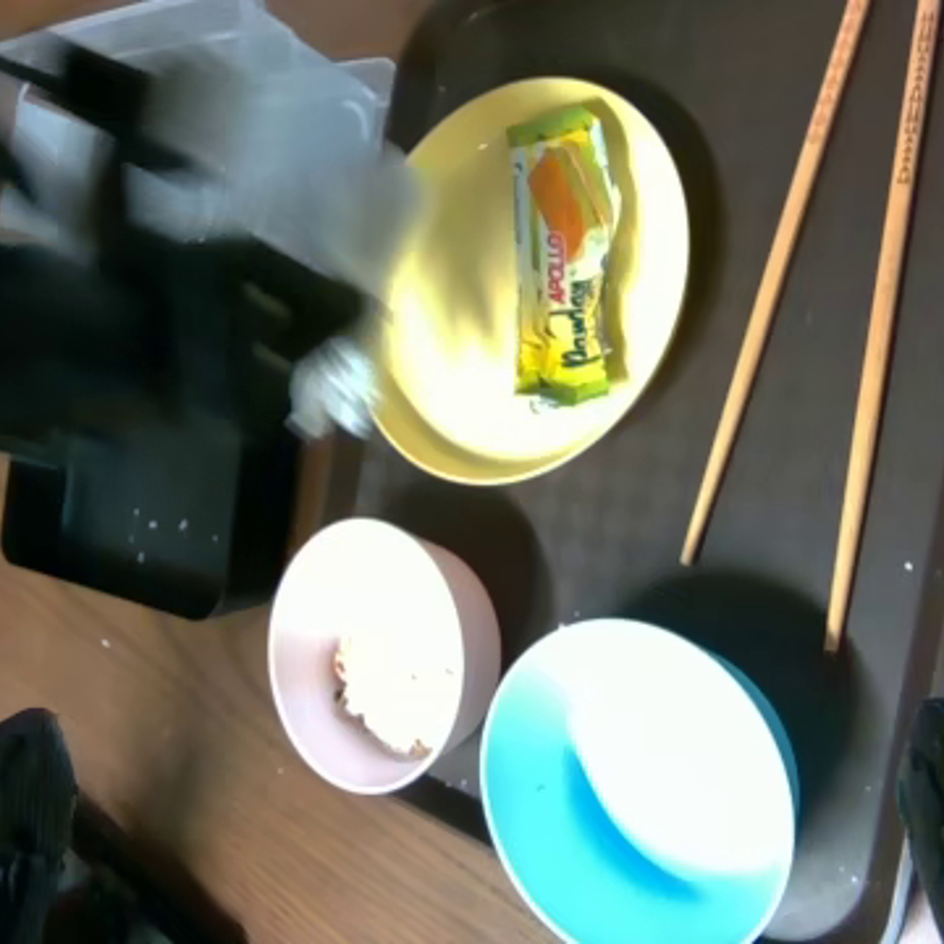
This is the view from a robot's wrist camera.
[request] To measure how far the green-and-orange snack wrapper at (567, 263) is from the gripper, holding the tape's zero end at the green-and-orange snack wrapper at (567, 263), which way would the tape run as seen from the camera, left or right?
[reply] left
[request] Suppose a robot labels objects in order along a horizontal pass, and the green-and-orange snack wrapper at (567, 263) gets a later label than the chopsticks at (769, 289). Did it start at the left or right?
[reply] right
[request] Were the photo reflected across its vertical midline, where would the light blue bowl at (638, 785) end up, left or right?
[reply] left
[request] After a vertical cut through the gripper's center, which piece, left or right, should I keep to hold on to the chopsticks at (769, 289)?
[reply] right
